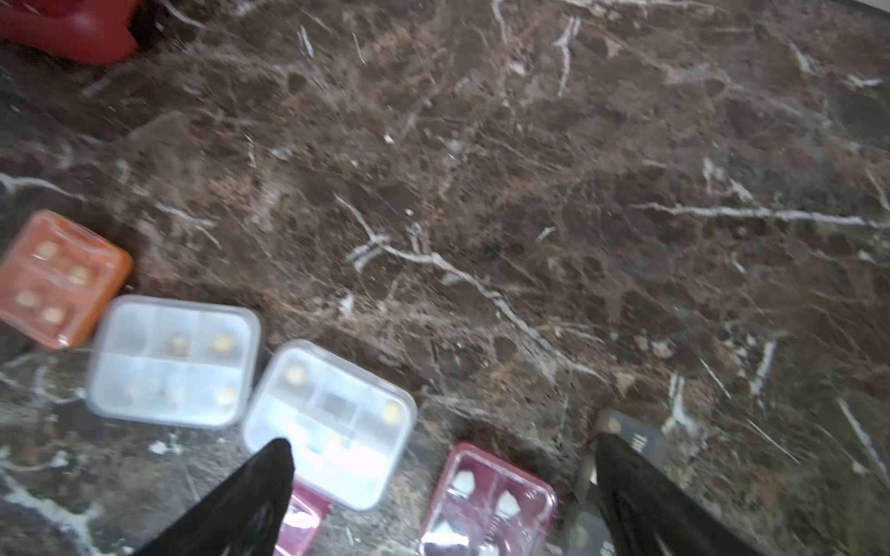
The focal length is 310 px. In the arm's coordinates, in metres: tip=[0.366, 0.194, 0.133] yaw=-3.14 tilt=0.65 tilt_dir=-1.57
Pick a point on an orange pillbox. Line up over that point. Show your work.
Orange pillbox: pixel (75, 292)
Spot straight below the gripper: (444, 391)
Offset right in the picture ≈ -0.249 m
Offset up in the picture ≈ 0.058 m
Picture right, in the arm's axes = (cos(yaw), sin(yaw)) = (cos(-3.14), sin(-3.14)) = (-1.000, -0.002)
Picture up, in the arm's axes = (-sin(yaw), cos(yaw)) = (0.002, -1.000)
Move = offset right × picture right + offset up × picture up = -0.249 × (-1.000, -0.002) + 0.058 × (0.002, -1.000) = (0.249, -0.058) m
Target = tip + move = (0.366, 0.194) + (0.249, -0.058) = (0.615, 0.136) m
Length of the move = √(0.249² + (-0.058)²) = 0.256 m
Already lined up (within 0.02 m)? 0.256 ≥ 0.02, so no
